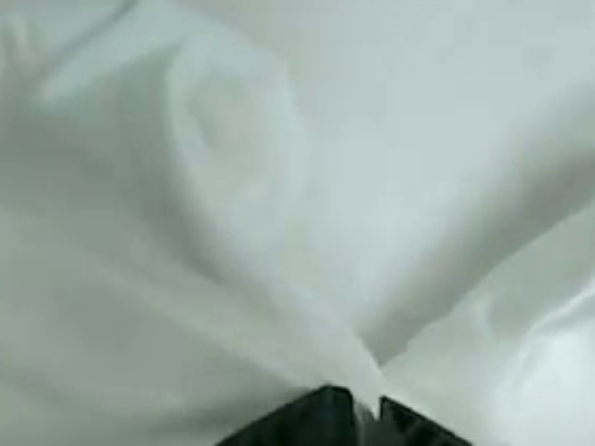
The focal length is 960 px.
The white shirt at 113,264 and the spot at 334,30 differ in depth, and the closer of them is the white shirt at 113,264.
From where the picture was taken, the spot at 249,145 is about 0.158 m away.
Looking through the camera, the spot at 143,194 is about 0.147 m away.
